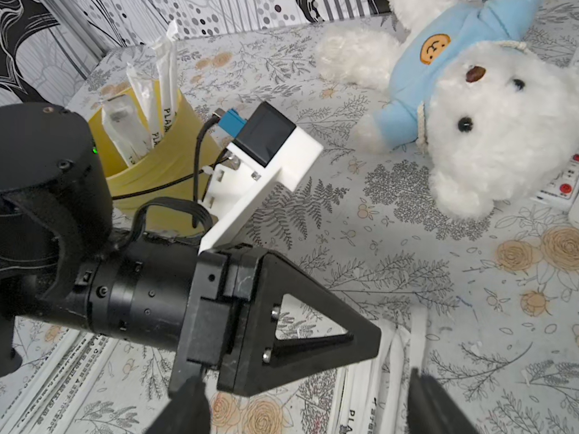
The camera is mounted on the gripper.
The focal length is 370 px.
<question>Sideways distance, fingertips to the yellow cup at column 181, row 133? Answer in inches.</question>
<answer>4.4 in left</answer>
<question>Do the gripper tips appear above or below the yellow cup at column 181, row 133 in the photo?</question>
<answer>below</answer>
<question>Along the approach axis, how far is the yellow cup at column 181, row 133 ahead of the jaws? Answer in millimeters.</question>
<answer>236 mm</answer>
